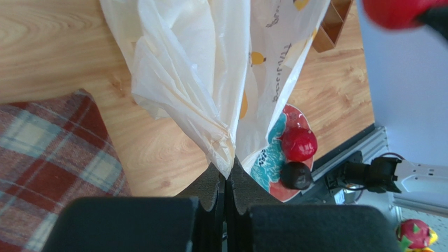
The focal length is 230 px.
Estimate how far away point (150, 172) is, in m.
0.363
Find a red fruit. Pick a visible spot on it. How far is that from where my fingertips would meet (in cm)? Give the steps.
Where the fingertips would meet: pixel (225, 156), depth ~ 14.9 cm
Red fruit: pixel (299, 141), depth ~ 46.6 cm
Ahead = object depth - fingertip depth = 46.6 - 14.9 = 31.7 cm
Right of the fingertips ~ 14.8 cm
Down from the fingertips ~ 0.9 cm
Total distance = sqrt(ahead**2 + right**2 + down**2) = sqrt(31.7**2 + 14.8**2 + 0.9**2) = 35.0 cm
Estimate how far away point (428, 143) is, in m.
0.755
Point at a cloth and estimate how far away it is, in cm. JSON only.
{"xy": [61, 167], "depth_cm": 28.0}
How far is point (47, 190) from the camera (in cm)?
27.3
